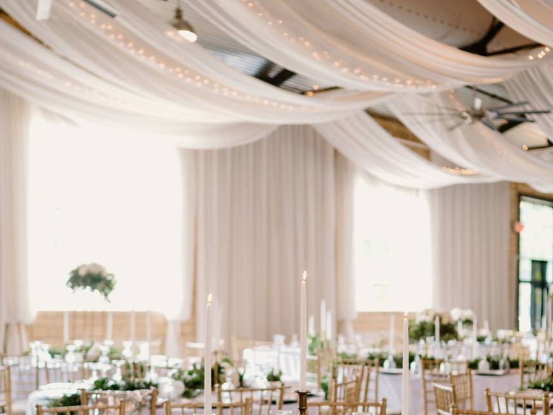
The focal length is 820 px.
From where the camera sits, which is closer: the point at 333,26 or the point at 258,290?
the point at 333,26

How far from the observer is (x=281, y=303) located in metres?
12.2

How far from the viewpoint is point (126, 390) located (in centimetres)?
545

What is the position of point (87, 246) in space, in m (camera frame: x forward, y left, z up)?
(10.46, 2.39, -0.50)

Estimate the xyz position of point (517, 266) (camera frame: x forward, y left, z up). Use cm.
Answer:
(1657, -488, -119)

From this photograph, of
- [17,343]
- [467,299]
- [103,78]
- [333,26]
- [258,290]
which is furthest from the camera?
[467,299]

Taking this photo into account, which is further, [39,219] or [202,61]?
[39,219]

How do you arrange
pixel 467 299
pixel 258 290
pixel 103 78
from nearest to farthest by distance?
pixel 103 78
pixel 258 290
pixel 467 299

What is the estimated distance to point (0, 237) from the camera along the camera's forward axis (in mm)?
9194

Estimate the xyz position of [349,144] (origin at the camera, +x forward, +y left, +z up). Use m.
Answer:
(11.43, -1.01, 0.88)

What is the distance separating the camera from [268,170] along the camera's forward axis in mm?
12355

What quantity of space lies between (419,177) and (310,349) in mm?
3745

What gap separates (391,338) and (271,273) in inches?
108

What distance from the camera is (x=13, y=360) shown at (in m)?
7.79

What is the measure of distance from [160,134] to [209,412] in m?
7.57

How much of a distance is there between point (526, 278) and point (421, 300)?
3.57m

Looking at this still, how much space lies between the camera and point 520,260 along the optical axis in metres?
16.9

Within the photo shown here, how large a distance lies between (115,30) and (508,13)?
2880 millimetres

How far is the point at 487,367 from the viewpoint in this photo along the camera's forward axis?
8127 millimetres

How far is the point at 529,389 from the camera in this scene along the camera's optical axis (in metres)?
6.53

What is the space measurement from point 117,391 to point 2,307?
4.35 metres

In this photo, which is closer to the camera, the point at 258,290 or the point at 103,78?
the point at 103,78

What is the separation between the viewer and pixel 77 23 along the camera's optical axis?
6371mm
